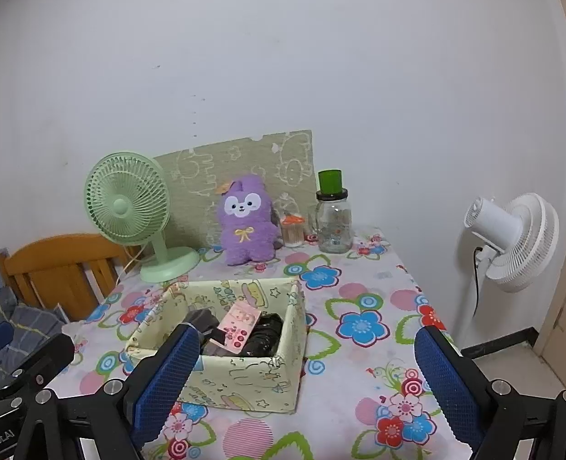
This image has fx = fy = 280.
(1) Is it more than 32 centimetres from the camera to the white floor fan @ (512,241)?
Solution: yes
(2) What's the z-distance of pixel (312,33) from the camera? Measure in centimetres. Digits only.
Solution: 59.9
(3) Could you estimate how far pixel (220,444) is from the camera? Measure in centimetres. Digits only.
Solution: 24.4
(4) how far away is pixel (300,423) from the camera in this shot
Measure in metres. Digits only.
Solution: 0.262
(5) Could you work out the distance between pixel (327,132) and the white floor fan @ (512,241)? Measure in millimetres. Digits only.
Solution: 577
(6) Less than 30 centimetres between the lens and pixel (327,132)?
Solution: no
